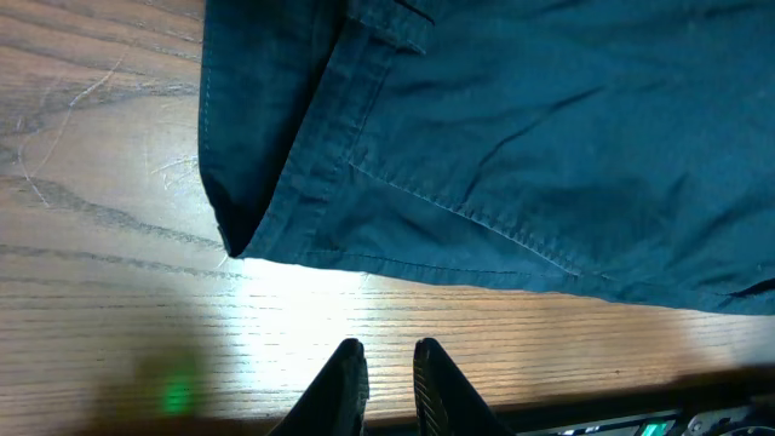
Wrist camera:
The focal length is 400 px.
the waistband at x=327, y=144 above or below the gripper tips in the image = above
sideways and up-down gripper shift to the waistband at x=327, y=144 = 1.0 inches left, then 1.1 inches up
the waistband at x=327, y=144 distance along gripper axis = 3.4 inches
